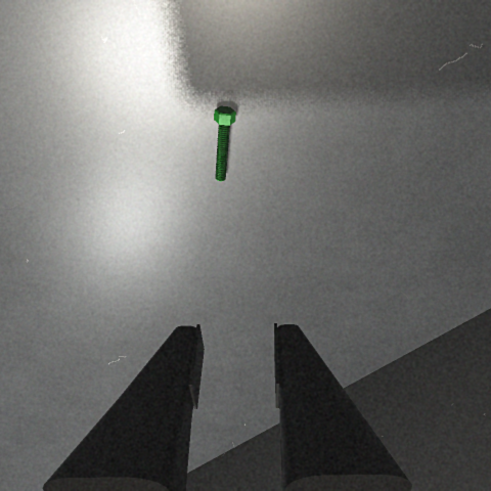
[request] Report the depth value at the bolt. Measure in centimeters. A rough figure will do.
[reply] 22 cm
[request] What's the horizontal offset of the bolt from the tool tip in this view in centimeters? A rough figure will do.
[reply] left 1 cm
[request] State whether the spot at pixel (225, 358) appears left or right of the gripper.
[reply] left
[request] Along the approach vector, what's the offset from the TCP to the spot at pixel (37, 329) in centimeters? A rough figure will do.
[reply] 12 cm
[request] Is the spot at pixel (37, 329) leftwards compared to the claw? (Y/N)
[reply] Y
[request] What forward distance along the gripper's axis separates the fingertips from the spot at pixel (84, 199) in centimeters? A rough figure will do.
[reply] 12 cm
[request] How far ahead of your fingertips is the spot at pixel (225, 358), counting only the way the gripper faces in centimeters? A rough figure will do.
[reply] 13 cm
